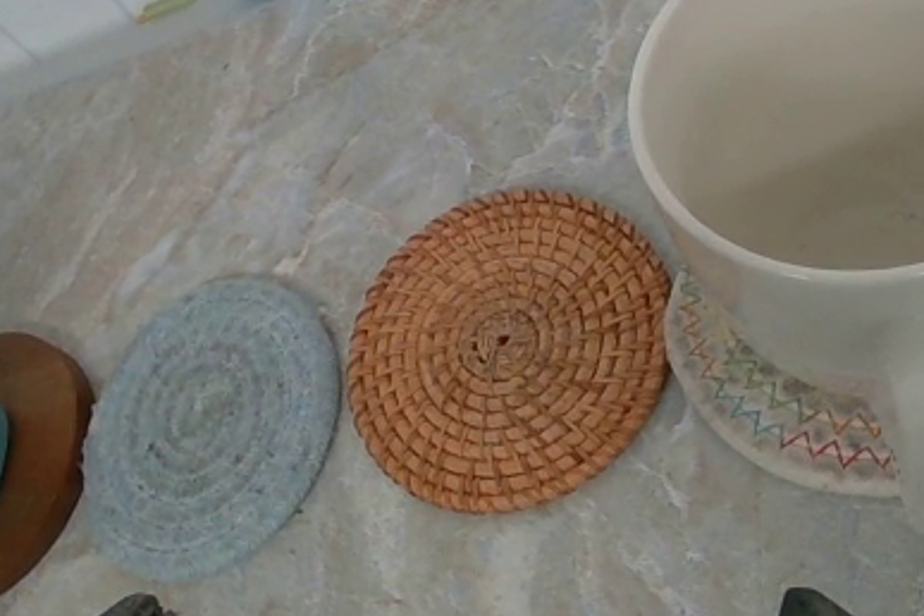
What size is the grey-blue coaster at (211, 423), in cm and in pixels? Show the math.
Physical size ~ 10.9 cm
Opposite edges: (132, 569), (295, 288)
Apparent size = sqrt((295 - 132)**2 + (569 - 288)**2) = 325 px
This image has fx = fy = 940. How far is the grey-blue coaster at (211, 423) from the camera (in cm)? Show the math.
Depth = focal length * physical size / apparent size = 940 * 10.9 / 325 = 31.5 cm
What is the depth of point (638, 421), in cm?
26.1
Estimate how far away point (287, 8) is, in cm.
41.5
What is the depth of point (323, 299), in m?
0.33
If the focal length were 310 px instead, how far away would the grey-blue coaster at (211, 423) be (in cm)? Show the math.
Depth = focal length * physical size / apparent size = 310 * 10.9 / 325 = 10.4 cm
